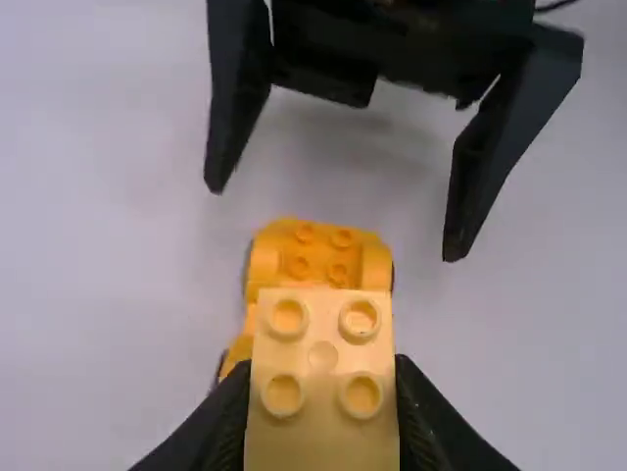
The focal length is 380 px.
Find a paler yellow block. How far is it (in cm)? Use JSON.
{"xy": [323, 387], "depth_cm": 8.2}
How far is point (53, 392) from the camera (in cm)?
14.5
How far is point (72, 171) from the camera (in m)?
0.194
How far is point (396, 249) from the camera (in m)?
0.191
